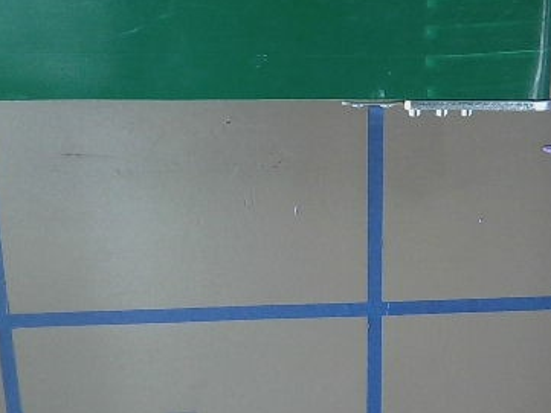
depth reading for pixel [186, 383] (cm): 50.1
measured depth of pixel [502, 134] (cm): 43.7
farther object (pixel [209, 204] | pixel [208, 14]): pixel [209, 204]
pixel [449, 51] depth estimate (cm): 35.9
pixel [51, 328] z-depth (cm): 49.3
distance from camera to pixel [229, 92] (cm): 37.1
